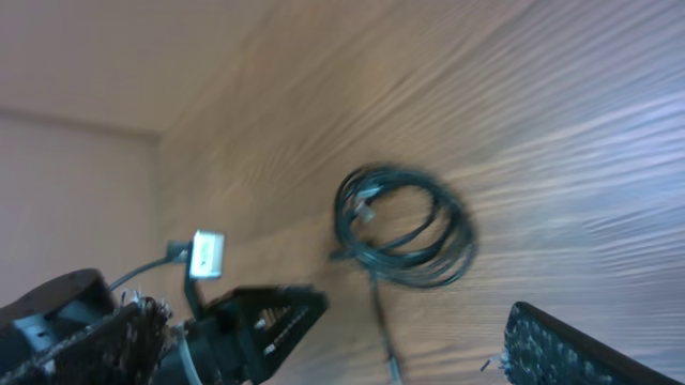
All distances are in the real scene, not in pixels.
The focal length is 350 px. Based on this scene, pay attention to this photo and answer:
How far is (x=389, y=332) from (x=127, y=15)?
62.2 centimetres

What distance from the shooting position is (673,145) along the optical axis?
0.229m

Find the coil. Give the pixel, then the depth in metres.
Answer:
(405,227), 0.377 metres

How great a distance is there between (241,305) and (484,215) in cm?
22.4

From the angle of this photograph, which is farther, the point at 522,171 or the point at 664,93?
the point at 522,171

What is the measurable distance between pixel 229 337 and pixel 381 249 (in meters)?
0.191

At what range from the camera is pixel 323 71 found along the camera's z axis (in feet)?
1.602

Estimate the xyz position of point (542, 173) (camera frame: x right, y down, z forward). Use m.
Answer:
(0.166, -0.014, 0.283)

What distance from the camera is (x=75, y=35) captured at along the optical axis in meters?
0.584

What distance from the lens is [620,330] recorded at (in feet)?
0.796

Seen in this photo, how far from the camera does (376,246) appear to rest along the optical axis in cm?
40.3

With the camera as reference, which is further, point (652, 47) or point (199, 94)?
point (199, 94)

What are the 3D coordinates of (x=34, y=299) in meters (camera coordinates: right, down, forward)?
(-0.213, 0.076, 0.240)

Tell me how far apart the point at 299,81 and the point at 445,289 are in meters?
0.364

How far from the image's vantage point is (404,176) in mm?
379

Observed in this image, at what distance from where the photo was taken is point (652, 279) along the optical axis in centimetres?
23.2

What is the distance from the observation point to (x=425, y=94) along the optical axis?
14.46 inches

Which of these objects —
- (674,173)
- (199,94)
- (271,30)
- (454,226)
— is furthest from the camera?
(199,94)
